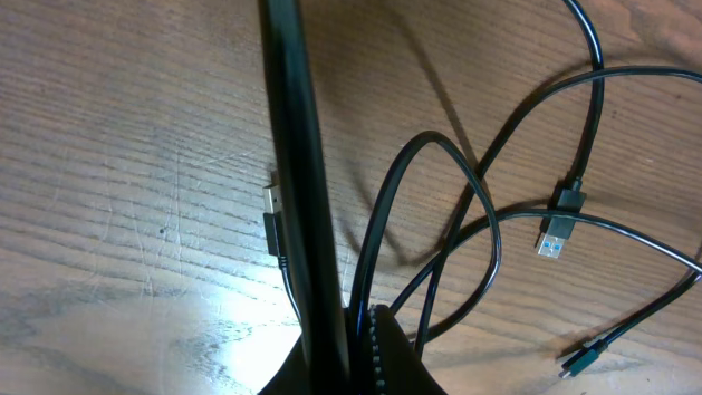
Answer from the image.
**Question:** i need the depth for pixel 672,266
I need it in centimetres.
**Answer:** 22.6 cm

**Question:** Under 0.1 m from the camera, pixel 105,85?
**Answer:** No

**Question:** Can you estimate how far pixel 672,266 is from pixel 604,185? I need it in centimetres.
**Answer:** 8.4 cm

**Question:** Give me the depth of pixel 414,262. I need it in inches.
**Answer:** 7.8 in

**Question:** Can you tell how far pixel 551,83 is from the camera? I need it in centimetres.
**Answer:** 18.0 cm

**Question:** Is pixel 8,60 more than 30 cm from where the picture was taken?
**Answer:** No

